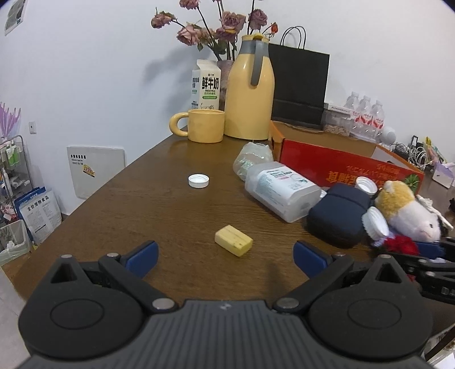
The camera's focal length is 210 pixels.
1. To spot the rose at (402,243) near the beginning of an edge-to-edge sweep of the photo, should the sweep begin at the left or right edge?
[A] left [B] right
[B] right
2. Rotating the picture 90 degrees counterclockwise, which would sit farther right, the yellow mug at (206,126) or the yellow block at (233,241)?
[A] the yellow mug [B] the yellow block
[B] the yellow block
3. If the gripper were lined up over the yellow mug at (206,126) but meant to reach the rose at (402,243), which way should it shift in the image, right or left?
[A] left [B] right
[B] right
4. If the items were listed from top to bottom as they appear in the image, would the yellow mug at (206,126) come before the rose at (402,243)?
[A] yes [B] no
[A] yes
